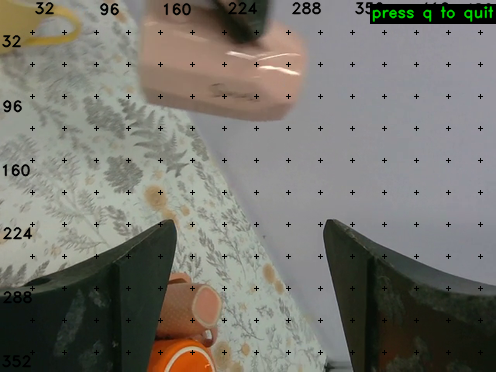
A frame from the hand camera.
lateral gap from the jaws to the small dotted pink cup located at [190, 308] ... left: 0.06 metres
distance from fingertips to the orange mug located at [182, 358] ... 0.22 metres
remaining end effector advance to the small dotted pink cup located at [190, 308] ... 0.03 metres
